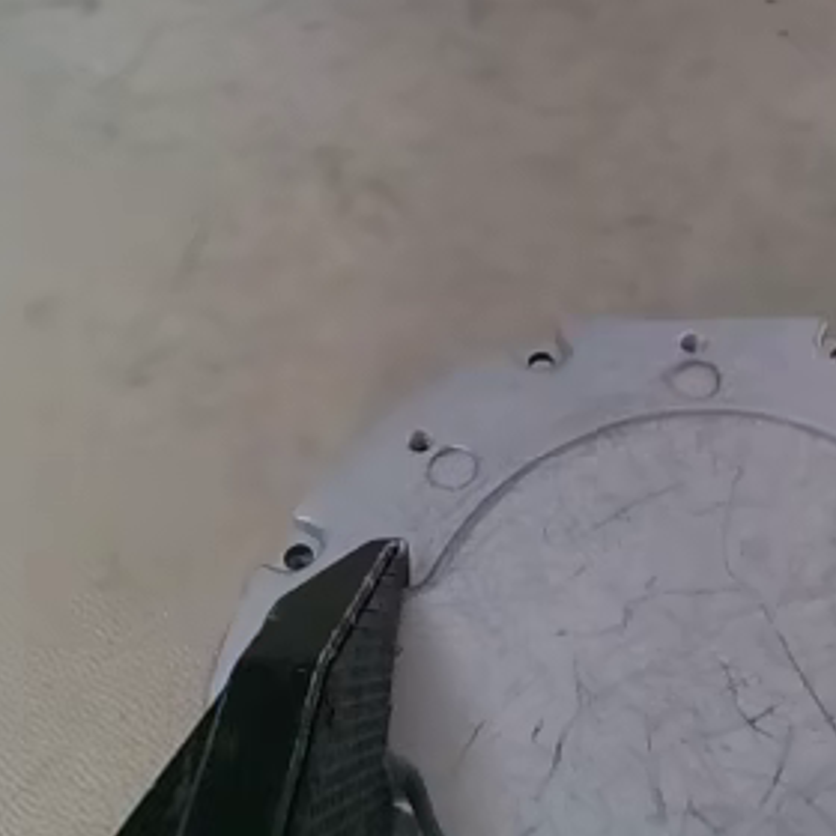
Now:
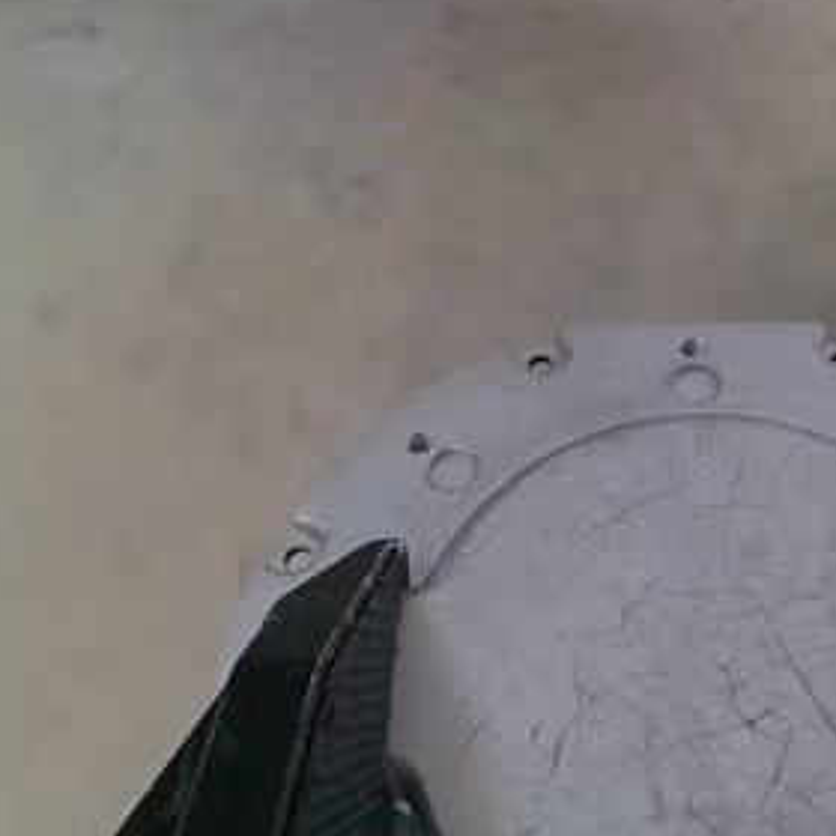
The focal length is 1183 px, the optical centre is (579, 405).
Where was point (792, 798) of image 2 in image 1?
moved
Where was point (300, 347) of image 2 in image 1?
[305, 364]
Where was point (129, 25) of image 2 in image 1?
out of view
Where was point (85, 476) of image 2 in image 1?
[72, 497]
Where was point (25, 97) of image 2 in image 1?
[16, 72]
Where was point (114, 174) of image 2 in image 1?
[111, 162]
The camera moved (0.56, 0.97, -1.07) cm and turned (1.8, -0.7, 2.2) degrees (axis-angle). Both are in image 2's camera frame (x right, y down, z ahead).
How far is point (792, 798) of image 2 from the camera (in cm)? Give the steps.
Same point in image 1: it moved, so can't triangulate
Depth: about 9.4 cm
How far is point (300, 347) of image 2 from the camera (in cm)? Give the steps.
Same point in image 1: (305, 364)
Lens distortion: small
Without the rotation = (305, 364) rotated by (-1.8, 0.7, -2.2) degrees = (320, 411)
Parallax in y = 411 - 347 = 64 px
Pixels from centre = 411 - 405 = 6 px
Depth = (focal length * move down - pixels from centre * move ahead) / parallax = (1183 * 0.97 - 6 * (-1.07)) / 64 = (1147.51 - (-6.42)) / 64 = 1153.93 / 64 = 18.0 cm
